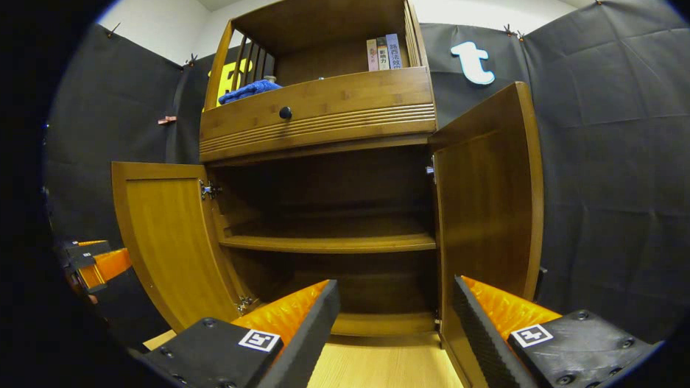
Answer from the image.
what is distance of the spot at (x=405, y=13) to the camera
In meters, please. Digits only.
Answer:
0.528
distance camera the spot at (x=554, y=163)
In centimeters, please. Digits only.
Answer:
75.0
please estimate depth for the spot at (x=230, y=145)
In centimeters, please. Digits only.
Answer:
48.9
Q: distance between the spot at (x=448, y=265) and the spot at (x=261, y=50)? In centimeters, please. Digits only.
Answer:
103.9
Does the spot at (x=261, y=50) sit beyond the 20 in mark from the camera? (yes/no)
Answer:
Yes.
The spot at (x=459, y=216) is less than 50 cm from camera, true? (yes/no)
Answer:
Yes.
